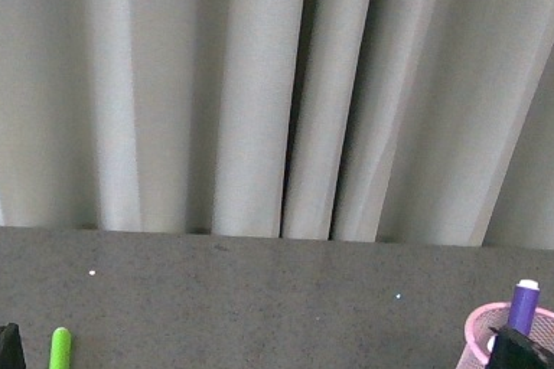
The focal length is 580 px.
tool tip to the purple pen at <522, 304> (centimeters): 36.2
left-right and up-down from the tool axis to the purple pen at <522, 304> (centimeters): right by 21.4; down by 17.2
